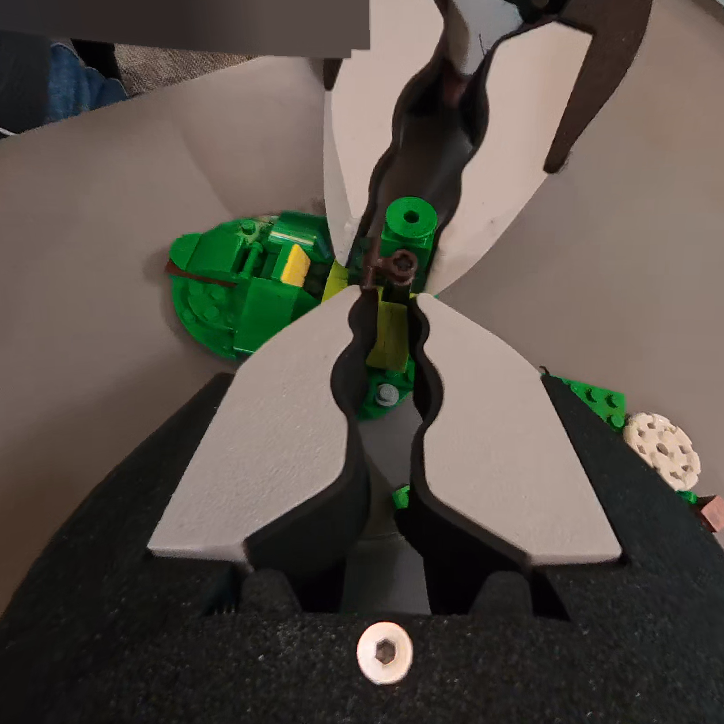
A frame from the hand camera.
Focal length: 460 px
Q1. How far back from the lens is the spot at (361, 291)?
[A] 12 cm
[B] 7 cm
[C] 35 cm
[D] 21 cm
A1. [A] 12 cm

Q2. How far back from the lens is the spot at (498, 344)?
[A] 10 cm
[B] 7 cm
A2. [A] 10 cm

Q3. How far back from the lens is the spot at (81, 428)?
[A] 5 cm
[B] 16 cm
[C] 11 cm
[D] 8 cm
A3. [B] 16 cm

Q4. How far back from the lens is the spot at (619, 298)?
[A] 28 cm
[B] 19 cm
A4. [B] 19 cm

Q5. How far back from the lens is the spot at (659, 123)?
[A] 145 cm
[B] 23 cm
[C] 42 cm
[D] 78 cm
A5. [B] 23 cm

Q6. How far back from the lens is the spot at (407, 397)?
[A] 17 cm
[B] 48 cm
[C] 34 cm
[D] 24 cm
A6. [A] 17 cm

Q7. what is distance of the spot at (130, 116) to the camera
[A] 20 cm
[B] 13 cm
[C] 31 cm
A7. [A] 20 cm

